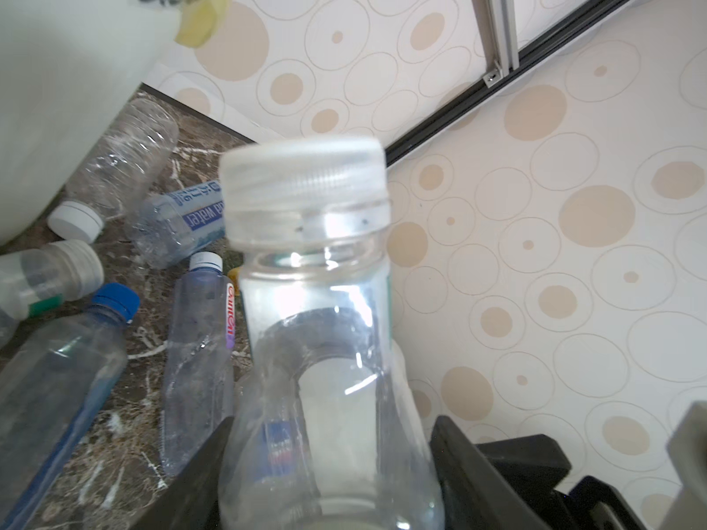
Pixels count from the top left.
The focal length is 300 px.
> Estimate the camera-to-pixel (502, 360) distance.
~0.623 m
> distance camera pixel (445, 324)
~0.681 m
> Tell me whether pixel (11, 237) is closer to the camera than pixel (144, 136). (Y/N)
Y
